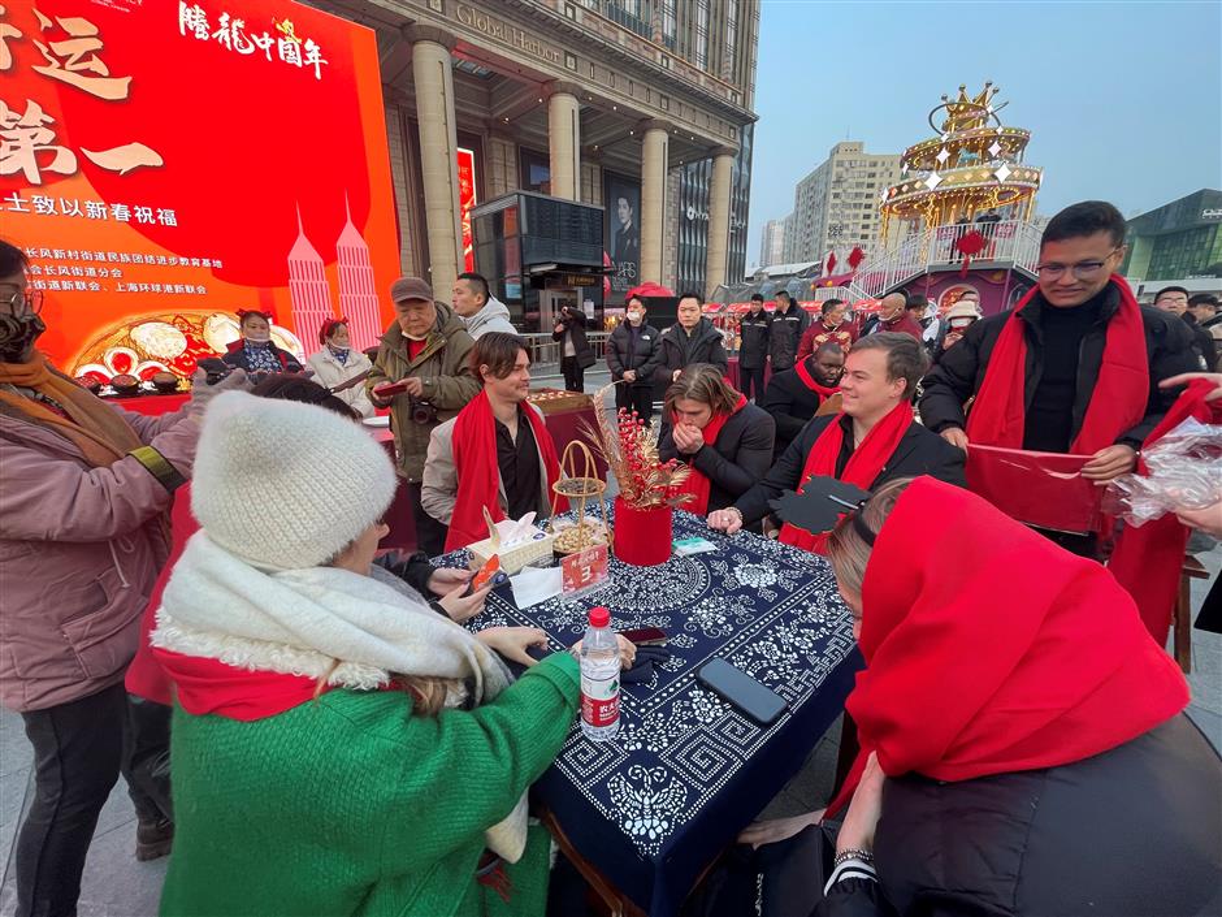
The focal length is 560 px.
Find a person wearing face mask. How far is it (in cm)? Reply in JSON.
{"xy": [635, 360], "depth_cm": 456.9}
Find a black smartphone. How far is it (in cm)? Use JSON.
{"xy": [741, 691], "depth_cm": 95.5}
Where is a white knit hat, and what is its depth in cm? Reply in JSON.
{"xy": [285, 480], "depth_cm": 68.5}
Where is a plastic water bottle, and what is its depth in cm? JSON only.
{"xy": [599, 678], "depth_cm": 86.0}
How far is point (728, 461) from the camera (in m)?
1.96
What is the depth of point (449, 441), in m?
1.84
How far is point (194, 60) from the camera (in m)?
3.22
